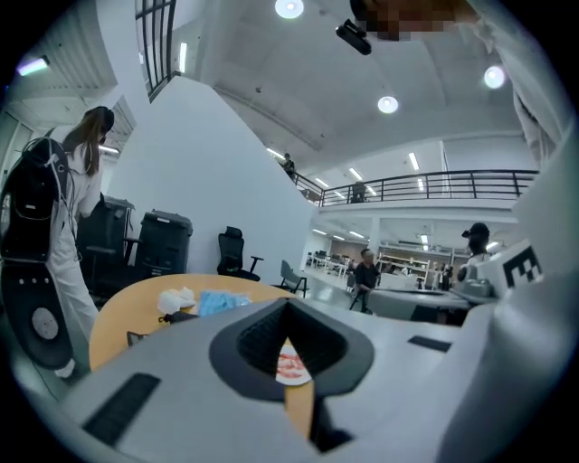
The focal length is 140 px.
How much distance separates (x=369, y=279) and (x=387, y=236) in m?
2.761

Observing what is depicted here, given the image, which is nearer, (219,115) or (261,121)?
(219,115)

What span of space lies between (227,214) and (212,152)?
42.62 inches

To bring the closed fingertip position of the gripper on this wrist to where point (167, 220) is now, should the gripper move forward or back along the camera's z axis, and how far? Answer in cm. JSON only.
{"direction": "forward", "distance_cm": 102.9}

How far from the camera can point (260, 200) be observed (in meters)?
2.608

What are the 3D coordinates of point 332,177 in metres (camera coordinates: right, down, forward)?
(1.709, -2.100, 4.999)

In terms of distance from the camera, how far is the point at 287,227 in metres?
3.160

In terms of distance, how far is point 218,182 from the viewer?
202.7 centimetres

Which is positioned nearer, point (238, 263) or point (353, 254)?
point (238, 263)

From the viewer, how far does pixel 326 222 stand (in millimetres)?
5164

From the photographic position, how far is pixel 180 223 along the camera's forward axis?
1.250m

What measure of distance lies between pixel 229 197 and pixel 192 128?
1.319 m

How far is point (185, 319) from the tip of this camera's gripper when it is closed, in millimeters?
400

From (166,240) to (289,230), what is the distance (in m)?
2.431

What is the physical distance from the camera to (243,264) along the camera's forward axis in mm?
2447

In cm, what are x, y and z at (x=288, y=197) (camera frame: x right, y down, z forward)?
(-1.4, -78.0, 309.8)

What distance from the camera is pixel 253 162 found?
2.424m

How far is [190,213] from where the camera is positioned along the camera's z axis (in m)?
1.783

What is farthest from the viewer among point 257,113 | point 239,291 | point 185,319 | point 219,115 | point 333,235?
point 333,235

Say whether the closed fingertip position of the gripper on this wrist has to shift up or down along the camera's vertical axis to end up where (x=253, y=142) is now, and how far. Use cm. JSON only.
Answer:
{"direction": "up", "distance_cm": 181.0}

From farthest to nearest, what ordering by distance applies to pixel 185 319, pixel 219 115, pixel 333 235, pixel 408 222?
pixel 333 235, pixel 408 222, pixel 219 115, pixel 185 319

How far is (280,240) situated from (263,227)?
55.8 cm

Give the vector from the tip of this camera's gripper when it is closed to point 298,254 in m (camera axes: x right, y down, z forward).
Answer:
(0.234, 0.552, 3.378)

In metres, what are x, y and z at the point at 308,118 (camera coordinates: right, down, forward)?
(0.630, -3.673, 3.692)

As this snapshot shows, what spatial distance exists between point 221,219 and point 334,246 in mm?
4602

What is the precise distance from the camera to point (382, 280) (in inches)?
58.43

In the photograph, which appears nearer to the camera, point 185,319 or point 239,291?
point 185,319
